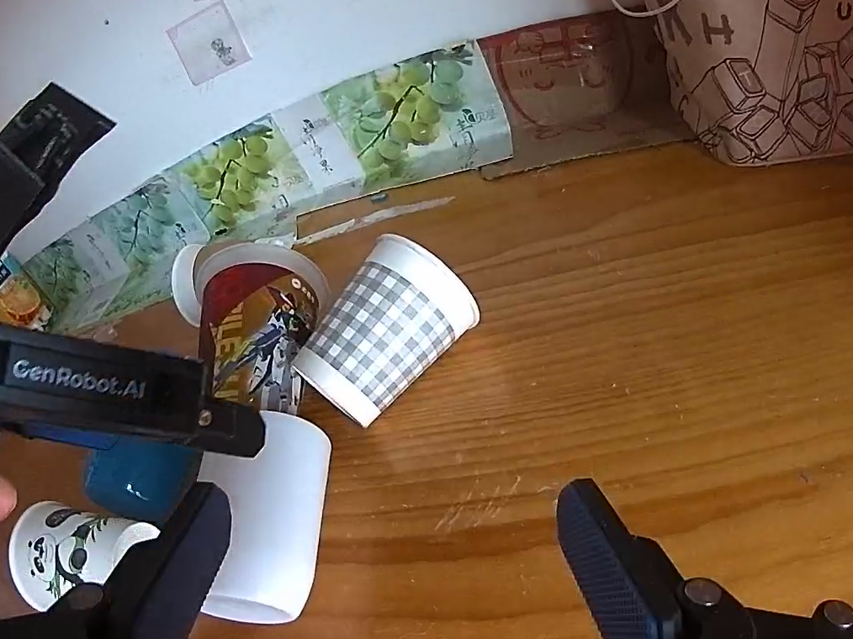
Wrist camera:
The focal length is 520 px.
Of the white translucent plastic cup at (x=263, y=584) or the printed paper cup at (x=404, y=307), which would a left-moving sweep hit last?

the white translucent plastic cup

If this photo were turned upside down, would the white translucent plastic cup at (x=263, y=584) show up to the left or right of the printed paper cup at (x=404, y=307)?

right

